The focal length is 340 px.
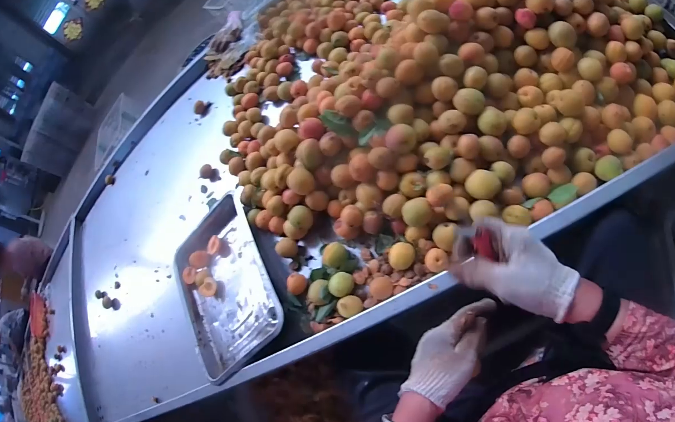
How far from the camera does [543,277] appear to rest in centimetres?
25.6

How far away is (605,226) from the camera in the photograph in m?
0.371

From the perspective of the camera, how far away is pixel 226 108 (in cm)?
92.7

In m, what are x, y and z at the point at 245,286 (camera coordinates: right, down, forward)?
(-0.194, 0.147, 0.677)

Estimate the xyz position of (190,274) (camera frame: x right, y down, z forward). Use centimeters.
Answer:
(-36.0, 13.9, 75.8)

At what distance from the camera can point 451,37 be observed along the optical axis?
0.491m

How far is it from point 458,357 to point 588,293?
0.154 meters

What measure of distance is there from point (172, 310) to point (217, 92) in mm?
635

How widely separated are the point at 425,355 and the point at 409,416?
0.073 meters

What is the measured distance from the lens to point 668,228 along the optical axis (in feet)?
1.394

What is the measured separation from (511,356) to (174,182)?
0.971m

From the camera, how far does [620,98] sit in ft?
1.324

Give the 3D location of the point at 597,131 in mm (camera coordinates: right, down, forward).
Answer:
(385, -134, 403)

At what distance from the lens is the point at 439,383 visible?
311mm

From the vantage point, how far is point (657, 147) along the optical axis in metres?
0.358

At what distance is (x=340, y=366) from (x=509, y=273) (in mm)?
532

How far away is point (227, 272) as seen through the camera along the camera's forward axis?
0.723 meters

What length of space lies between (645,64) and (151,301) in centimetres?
128.7
